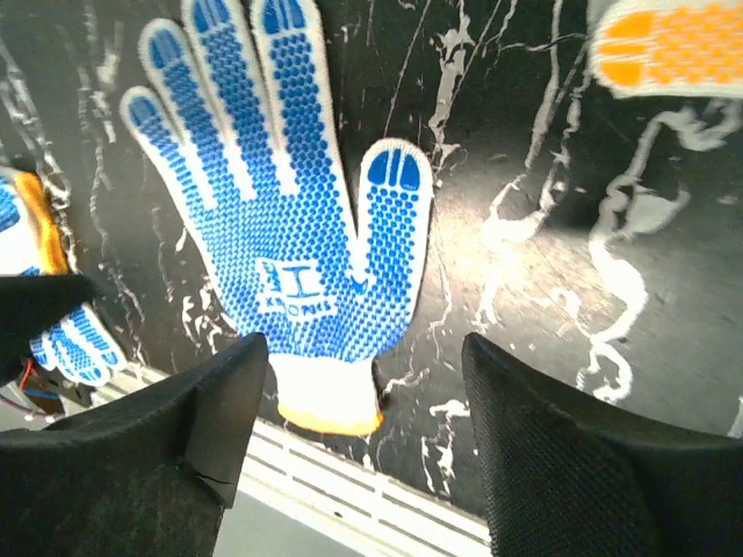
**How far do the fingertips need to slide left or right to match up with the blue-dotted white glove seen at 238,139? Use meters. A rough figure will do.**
Probably 0.06 meters left.

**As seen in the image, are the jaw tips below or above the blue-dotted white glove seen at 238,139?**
The jaw tips appear below the blue-dotted white glove seen at 238,139 in the image.

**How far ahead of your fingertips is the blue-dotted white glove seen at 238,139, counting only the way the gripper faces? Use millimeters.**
Roughly 103 millimeters.

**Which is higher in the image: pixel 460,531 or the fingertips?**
In the image, the fingertips appear higher than pixel 460,531.

